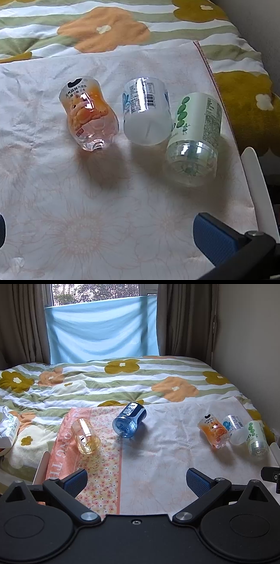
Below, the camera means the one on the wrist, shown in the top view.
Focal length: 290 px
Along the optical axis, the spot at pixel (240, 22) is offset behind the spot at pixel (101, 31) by 28.1 centimetres.
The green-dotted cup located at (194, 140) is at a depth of 32.1 centimetres.
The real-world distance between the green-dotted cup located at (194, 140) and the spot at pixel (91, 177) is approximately 12.9 centimetres.
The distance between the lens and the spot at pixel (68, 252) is 28.5 centimetres.
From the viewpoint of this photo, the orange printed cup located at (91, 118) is 33.0 centimetres away.
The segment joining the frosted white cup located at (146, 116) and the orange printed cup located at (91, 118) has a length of 6.6 centimetres.
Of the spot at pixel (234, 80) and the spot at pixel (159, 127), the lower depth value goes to the spot at pixel (159, 127).
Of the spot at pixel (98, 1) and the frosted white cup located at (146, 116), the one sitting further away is the spot at pixel (98, 1).
